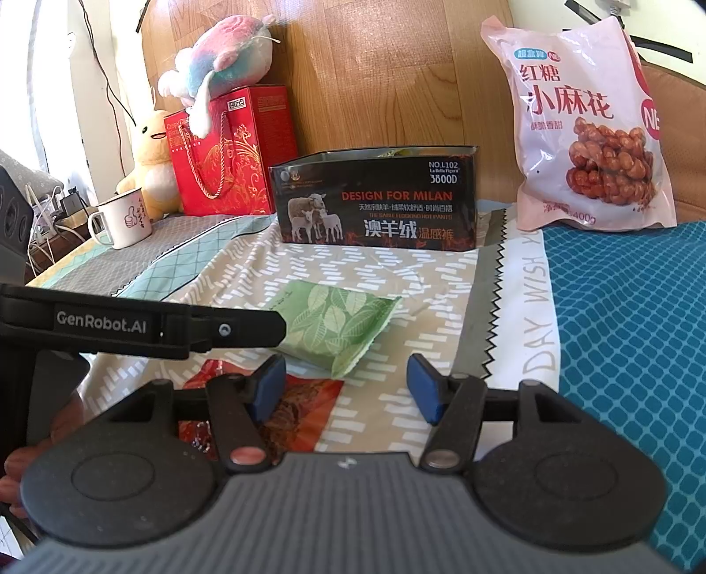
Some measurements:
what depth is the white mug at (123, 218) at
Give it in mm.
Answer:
About 443 millimeters from the camera.
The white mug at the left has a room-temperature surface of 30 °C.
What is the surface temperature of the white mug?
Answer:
30 °C
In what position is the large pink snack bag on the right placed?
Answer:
Standing upright
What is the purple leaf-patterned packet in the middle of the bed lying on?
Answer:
The packet is green; it lies on patterned fabric.
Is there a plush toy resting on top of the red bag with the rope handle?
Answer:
Yes, a pink and blue plush toy rests on top of it.
